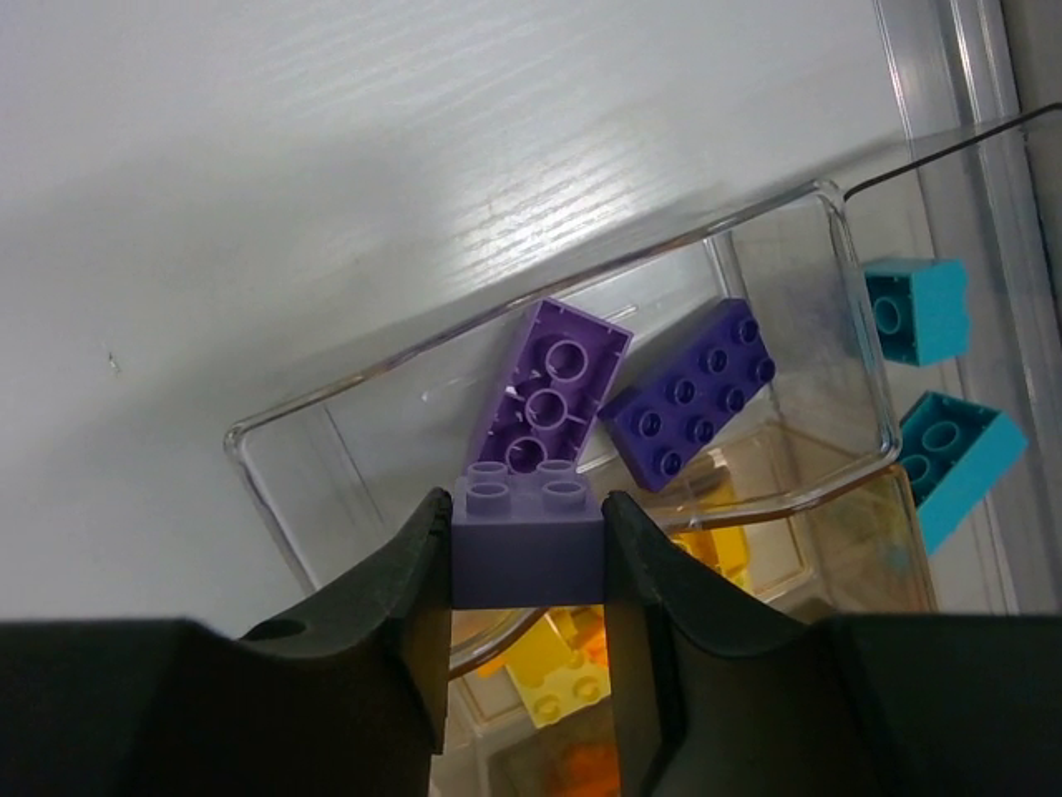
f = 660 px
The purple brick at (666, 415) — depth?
Maybe 20 cm.
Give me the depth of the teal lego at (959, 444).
23 cm from the camera.
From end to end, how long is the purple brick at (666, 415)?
Maybe 6 cm.
